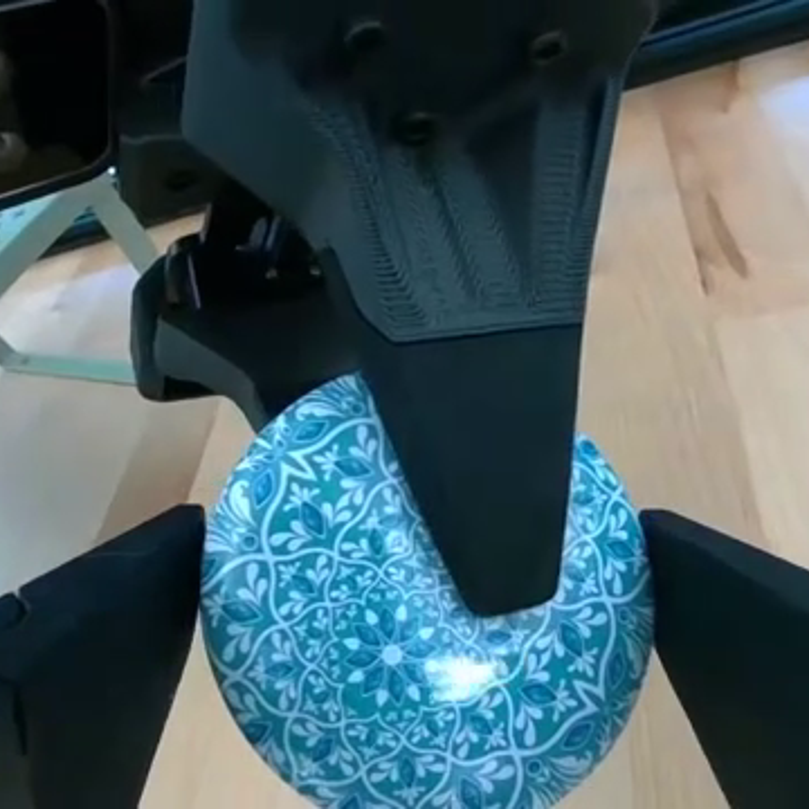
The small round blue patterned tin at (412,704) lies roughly 2.7 cm from the fingertips.
